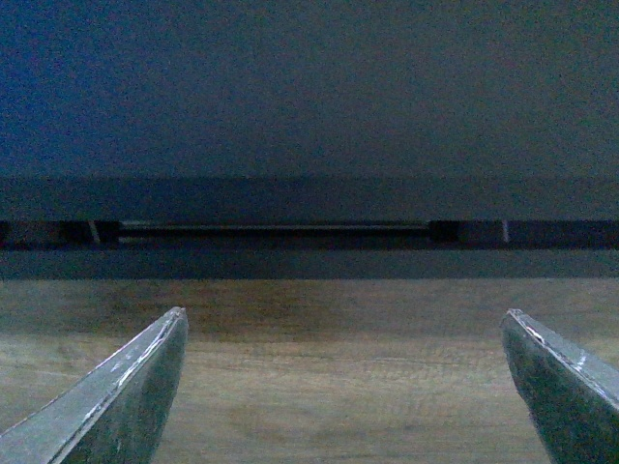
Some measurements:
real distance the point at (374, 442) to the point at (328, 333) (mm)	145
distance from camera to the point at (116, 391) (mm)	70
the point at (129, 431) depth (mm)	75
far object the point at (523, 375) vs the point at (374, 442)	point at (374, 442)
